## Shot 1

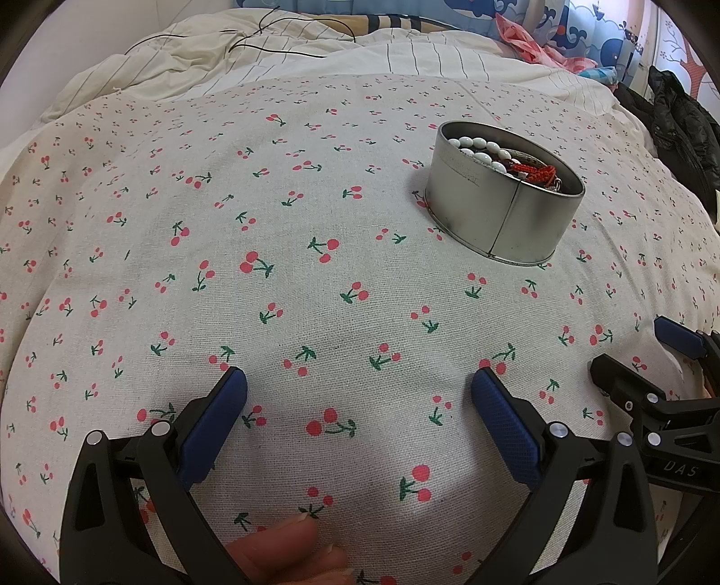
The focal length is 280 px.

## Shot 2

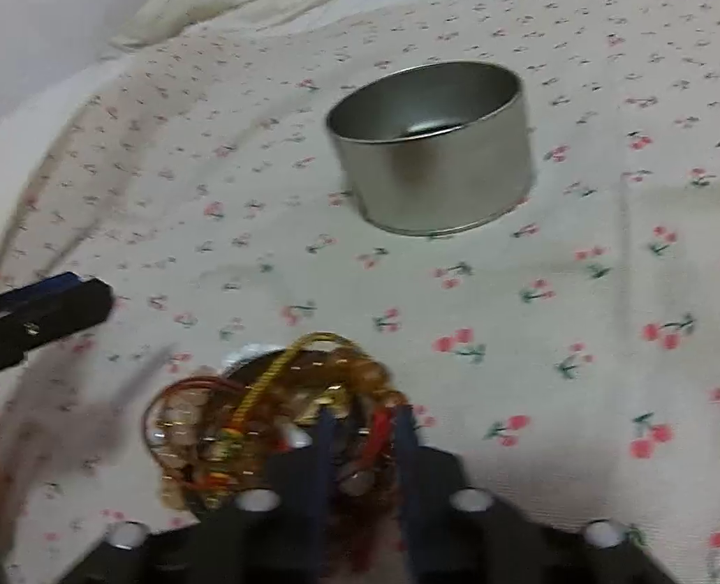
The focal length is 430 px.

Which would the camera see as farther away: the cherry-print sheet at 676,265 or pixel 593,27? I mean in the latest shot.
Pixel 593,27
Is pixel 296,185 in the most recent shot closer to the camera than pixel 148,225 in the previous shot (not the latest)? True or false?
False
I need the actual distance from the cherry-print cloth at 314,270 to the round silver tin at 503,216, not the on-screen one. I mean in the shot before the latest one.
~9.5 centimetres
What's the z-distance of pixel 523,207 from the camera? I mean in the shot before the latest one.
~11.1 centimetres
